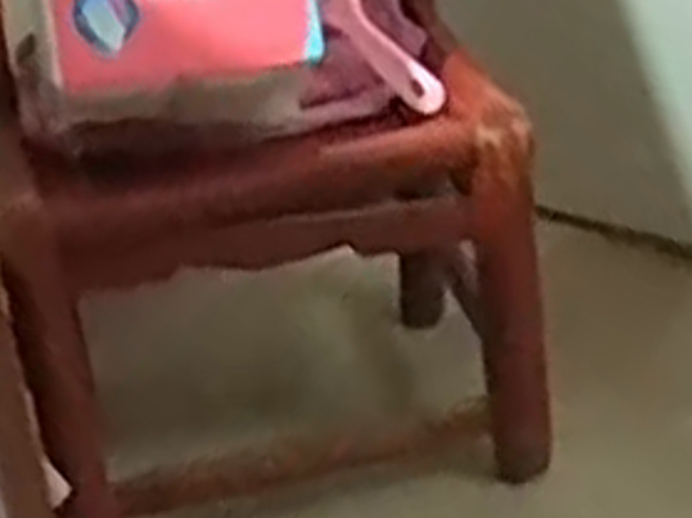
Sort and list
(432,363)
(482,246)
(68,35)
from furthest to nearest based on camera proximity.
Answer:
(432,363)
(482,246)
(68,35)

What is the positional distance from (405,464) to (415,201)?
0.750 ft

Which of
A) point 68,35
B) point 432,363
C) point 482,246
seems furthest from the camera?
point 432,363

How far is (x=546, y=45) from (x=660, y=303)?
27.1 centimetres

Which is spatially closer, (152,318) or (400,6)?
(400,6)

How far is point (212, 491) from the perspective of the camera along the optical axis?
1.25 m

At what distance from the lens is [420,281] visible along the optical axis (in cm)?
142.5

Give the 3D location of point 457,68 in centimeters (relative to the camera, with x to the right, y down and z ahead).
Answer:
(7.9, -13.5, 114.6)

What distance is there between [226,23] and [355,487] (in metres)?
0.40

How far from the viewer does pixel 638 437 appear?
1.26 metres

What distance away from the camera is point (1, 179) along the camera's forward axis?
1.19 metres

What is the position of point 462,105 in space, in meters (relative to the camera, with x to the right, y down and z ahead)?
(0.080, -0.106, 1.121)

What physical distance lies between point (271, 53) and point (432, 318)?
1.478 ft

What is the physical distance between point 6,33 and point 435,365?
0.45 meters

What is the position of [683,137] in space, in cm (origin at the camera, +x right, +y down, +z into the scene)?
(29.7, -10.7, 142.4)

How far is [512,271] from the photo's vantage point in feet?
3.77

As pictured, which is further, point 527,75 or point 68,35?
point 527,75

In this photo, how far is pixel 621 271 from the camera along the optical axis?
4.667ft

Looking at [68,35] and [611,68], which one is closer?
[68,35]

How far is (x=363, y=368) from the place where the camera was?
4.715 feet

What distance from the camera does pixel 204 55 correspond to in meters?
1.03

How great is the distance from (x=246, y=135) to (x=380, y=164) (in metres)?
0.10

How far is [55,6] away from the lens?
1.03 meters
